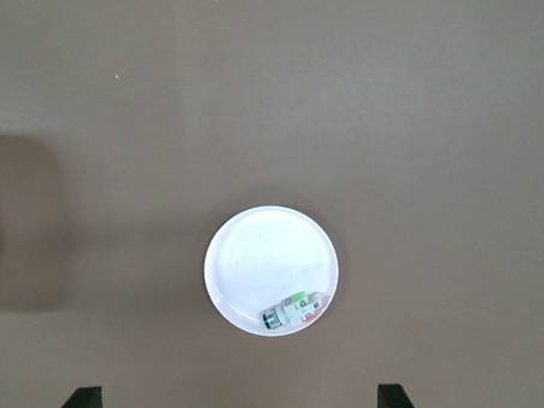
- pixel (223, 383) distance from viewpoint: 0.681 m
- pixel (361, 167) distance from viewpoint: 0.635 m
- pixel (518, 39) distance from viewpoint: 0.607 m
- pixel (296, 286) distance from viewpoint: 0.652 m
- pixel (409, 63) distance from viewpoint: 0.616 m
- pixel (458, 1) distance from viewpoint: 0.605 m
